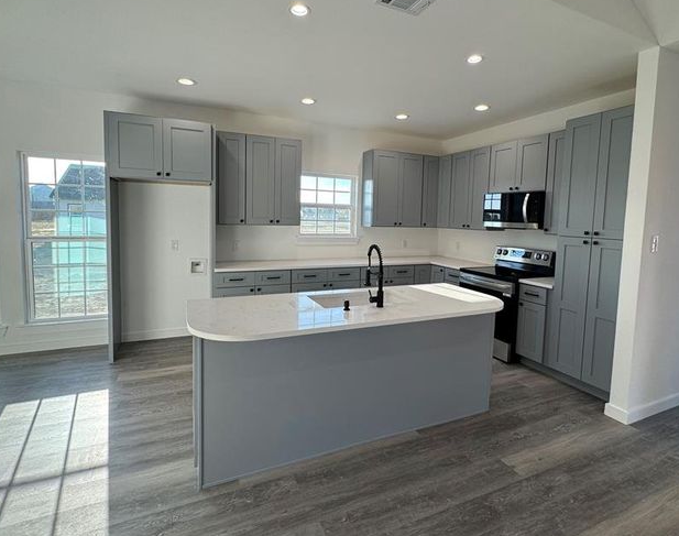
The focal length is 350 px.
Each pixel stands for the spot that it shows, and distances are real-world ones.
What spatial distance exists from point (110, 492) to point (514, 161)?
178 inches

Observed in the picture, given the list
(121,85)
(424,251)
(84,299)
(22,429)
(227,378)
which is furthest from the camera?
(424,251)

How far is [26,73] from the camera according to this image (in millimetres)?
2940

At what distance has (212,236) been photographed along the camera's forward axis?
3699mm

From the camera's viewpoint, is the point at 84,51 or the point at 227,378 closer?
the point at 227,378

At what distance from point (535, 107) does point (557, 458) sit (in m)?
3.32

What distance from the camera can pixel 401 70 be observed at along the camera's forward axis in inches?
113

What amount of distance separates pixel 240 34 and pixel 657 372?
158 inches

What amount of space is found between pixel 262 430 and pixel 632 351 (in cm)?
272

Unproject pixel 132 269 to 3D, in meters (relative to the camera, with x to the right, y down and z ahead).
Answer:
(-2.35, 0.00, 3.89)

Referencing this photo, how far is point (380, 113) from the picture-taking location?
4080 millimetres

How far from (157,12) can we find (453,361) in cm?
303

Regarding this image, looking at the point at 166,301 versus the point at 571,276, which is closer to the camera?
the point at 571,276

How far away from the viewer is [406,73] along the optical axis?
2912 mm

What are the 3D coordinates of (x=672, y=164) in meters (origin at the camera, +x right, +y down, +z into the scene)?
(2.41, -0.77, 2.68)

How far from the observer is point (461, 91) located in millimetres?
3345

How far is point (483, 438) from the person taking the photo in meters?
2.57

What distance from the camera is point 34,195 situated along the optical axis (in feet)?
11.3

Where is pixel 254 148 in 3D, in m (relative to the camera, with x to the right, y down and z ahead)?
(-0.98, -1.39, 3.92)

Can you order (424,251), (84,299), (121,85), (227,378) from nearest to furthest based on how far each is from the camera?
(227,378) < (121,85) < (84,299) < (424,251)

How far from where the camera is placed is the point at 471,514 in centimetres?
196

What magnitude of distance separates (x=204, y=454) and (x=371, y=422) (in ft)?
3.45

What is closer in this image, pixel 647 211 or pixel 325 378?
pixel 325 378
